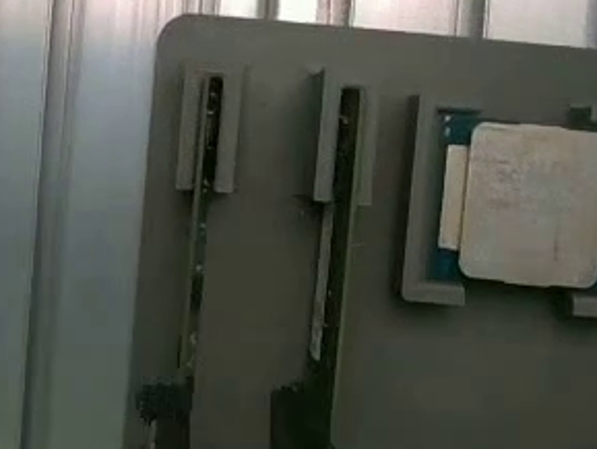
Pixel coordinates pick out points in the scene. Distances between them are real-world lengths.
the spot at pixel <104, 385> / the spot at pixel <281, 38> distance	4 in
the spot at pixel <554, 404> / the spot at pixel <124, 214> distance	5 in
the spot at pixel <294, 100> / the spot at pixel <155, 236> distance	2 in
